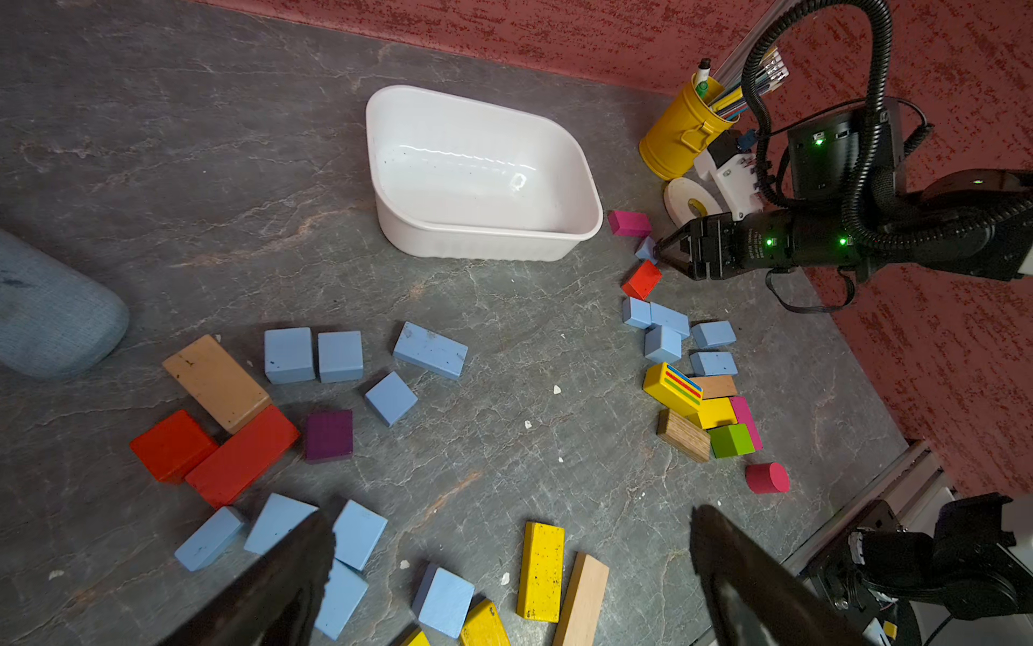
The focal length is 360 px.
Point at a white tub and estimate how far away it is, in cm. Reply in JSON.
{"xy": [482, 176], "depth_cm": 44.3}
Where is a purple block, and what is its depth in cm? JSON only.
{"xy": [328, 429], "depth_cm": 25.3}
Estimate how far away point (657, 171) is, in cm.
60.3
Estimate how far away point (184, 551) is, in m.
0.201
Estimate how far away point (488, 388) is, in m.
0.343
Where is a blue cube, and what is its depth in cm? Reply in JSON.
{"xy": [339, 344], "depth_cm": 27.8}
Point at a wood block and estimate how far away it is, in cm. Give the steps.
Position in the image: (202, 366)
Opposite edges: (184, 348), (253, 418)
Span in pixels = sqrt((253 - 184)^2 + (418 - 348)^2) = 98 px
Physical span: about 6.3 cm
Distance = focal length * physical span / span in pixels = 360 * 6.3 / 98 = 23.1 cm
